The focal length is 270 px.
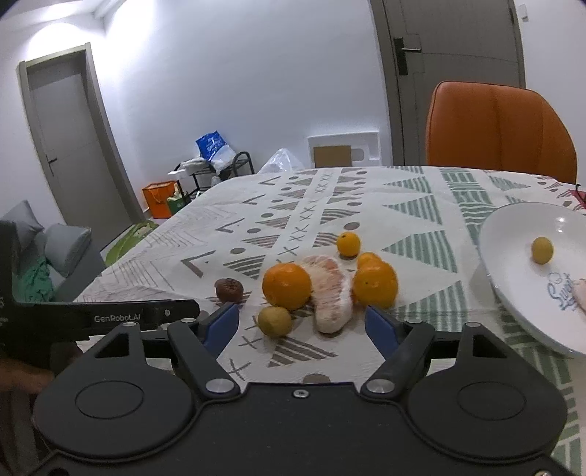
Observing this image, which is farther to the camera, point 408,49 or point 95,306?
point 408,49

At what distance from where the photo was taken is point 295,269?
0.22 meters

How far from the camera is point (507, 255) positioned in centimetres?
20.6

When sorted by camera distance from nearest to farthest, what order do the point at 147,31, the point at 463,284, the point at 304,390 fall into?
the point at 304,390 < the point at 463,284 < the point at 147,31

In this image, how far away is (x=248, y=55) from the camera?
1.49m

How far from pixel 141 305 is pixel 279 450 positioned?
15.6 centimetres

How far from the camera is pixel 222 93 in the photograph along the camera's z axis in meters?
1.70

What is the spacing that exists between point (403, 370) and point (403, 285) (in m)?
0.17

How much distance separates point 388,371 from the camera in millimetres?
62

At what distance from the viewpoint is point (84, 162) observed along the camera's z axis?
1834 mm

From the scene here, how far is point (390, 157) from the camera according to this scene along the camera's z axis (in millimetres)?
1589

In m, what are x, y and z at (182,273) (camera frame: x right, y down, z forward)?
(-0.140, 0.037, 0.301)

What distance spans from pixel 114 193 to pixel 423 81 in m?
2.78

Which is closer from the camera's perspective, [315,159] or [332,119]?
[332,119]

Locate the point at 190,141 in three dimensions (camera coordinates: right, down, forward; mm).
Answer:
(-904, -826, 2007)

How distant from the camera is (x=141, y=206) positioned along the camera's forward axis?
2.49 metres

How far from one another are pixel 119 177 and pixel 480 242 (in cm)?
282.9

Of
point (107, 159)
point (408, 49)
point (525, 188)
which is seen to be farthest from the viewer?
point (107, 159)

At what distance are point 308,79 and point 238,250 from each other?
1.55 metres

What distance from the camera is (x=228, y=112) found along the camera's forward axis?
177.6 centimetres

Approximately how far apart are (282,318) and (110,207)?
275.5 cm

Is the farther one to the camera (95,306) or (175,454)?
(95,306)

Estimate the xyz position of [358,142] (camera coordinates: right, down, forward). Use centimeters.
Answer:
(35.1, -61.5, 158.6)
